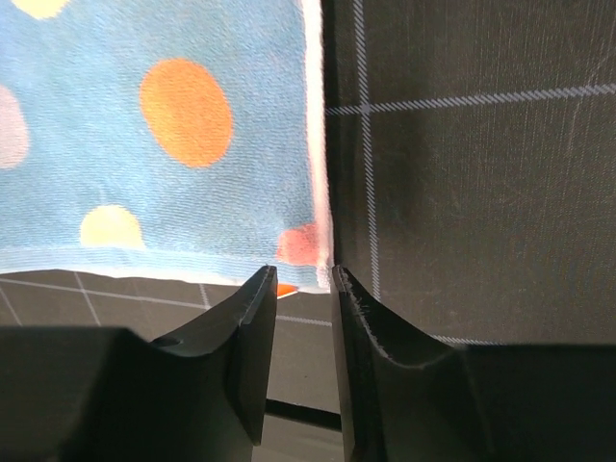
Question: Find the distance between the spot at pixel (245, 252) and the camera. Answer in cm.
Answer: 18.7 centimeters

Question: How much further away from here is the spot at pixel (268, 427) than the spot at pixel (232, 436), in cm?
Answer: 18.6 centimeters

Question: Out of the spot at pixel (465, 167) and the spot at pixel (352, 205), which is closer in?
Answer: The spot at pixel (465, 167)

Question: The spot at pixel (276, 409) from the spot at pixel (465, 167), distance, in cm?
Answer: 19.8 centimeters

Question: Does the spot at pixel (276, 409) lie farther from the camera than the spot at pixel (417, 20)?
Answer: Yep

